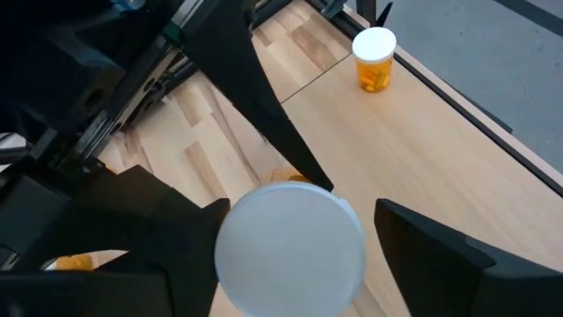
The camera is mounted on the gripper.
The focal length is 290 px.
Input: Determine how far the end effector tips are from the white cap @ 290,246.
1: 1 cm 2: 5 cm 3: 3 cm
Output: 3
